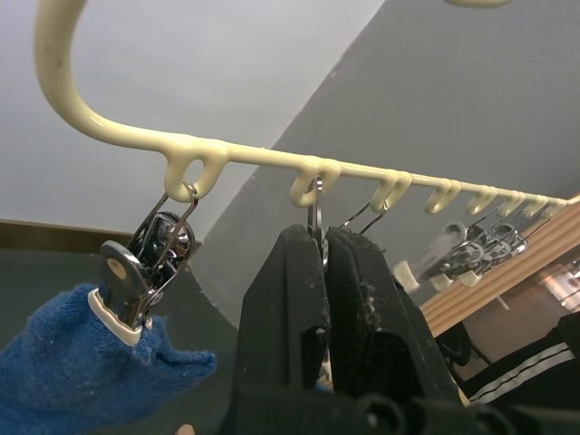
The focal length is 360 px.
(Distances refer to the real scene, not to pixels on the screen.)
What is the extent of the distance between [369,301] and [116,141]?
0.07 m

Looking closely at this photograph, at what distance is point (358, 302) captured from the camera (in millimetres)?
70

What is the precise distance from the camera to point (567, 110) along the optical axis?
1.860 ft

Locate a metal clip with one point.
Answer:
[315, 207]

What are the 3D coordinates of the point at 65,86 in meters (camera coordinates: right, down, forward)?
(-0.051, -0.030, 0.081)

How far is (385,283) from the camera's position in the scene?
7.3cm

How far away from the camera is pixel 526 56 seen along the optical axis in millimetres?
587

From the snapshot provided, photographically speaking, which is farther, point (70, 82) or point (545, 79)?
point (545, 79)

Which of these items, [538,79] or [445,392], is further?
[538,79]

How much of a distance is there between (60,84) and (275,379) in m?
0.08

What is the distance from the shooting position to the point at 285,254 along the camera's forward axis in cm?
7.9

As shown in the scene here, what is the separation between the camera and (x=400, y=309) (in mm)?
68

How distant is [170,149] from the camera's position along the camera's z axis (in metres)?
0.09

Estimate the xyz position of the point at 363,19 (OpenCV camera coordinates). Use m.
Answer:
(0.175, -0.462, 0.828)

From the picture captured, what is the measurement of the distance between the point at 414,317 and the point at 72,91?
0.301ft

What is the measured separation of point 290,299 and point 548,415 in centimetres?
4.6

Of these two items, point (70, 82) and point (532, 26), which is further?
point (532, 26)

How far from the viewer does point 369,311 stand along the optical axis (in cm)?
6.7
